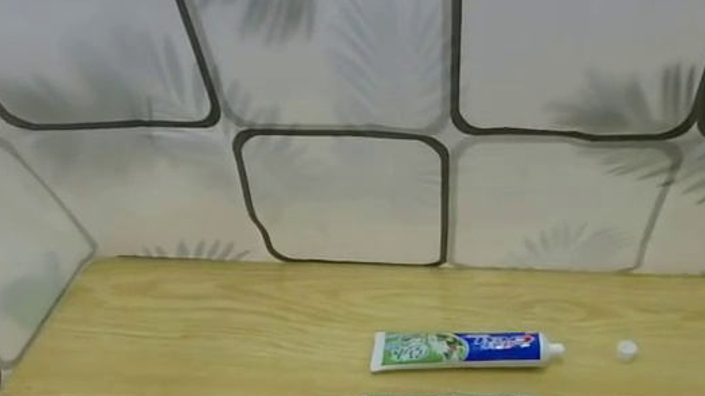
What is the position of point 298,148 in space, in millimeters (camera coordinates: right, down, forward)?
(-48, -47, 603)

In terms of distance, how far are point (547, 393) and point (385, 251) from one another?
9.07 inches

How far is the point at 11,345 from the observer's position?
2.019 feet

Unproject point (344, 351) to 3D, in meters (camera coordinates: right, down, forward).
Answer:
(-0.008, 0.160, 0.593)

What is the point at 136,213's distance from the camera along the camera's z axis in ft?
2.241

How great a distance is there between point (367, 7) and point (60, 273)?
432mm

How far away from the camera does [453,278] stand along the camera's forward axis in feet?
2.227

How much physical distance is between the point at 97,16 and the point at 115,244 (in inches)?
11.26

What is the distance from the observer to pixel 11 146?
2.017 ft

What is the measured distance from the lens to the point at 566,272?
67.1cm

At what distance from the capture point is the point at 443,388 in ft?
1.802

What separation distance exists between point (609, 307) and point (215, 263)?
420 mm

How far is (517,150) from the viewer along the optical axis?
22.26 inches

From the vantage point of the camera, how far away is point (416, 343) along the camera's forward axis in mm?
571

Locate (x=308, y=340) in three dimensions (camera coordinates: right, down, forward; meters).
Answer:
(-0.043, 0.151, 0.613)

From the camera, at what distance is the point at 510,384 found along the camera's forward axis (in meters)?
0.545
